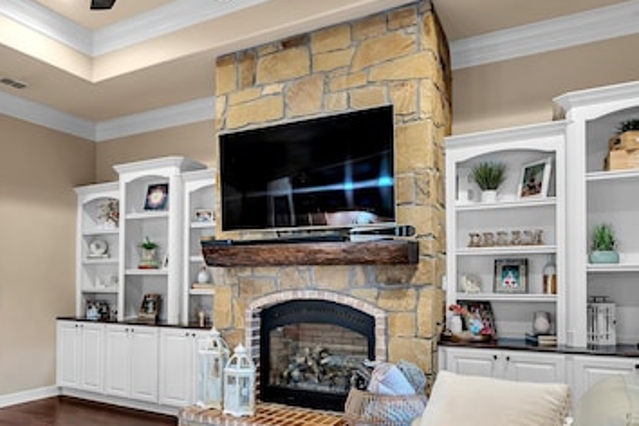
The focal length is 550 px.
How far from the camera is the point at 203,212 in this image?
5308 mm

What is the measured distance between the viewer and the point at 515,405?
2128 millimetres

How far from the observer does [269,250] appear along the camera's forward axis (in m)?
3.97

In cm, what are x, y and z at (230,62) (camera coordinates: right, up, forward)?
(-74, 120, 451)

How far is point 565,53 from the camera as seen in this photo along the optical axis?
4.41m

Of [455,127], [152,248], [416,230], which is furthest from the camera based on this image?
[152,248]

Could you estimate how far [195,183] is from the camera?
5163mm

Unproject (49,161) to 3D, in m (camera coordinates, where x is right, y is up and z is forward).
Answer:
(-2.88, 0.56, 5.54)

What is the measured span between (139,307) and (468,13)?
4024mm

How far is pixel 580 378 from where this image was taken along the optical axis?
3.56 metres

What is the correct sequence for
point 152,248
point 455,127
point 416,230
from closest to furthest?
point 416,230 → point 455,127 → point 152,248

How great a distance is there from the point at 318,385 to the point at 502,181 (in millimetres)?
2030

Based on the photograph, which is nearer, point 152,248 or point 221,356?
point 221,356

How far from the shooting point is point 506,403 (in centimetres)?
214

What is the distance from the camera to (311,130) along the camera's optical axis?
13.5 feet

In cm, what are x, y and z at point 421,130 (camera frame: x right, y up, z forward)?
(64, 52, 391)

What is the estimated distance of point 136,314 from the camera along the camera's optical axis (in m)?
5.61

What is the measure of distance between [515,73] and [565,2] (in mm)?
545

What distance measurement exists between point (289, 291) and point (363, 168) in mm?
1050

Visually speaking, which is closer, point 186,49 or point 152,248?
point 186,49

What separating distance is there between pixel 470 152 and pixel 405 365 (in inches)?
63.3

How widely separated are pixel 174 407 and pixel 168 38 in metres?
3.22

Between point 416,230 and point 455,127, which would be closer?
point 416,230
